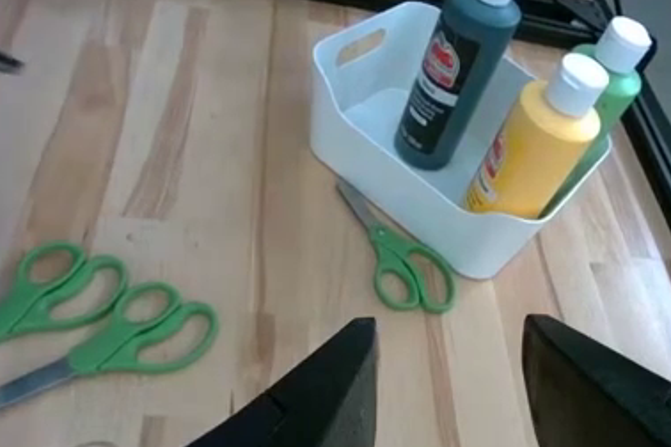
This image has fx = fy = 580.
In this wrist-cam shot, is the green scissors located at (16, 316) right of the fingers? (yes/no) no
Compute the distance along the gripper's forward axis from the finger tips to the dark grey bottle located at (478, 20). Give it in cm. Around 28.9 centimetres forward.
Report fingertip-to-white bin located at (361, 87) range. Give it in cm. approx 39.5 centimetres
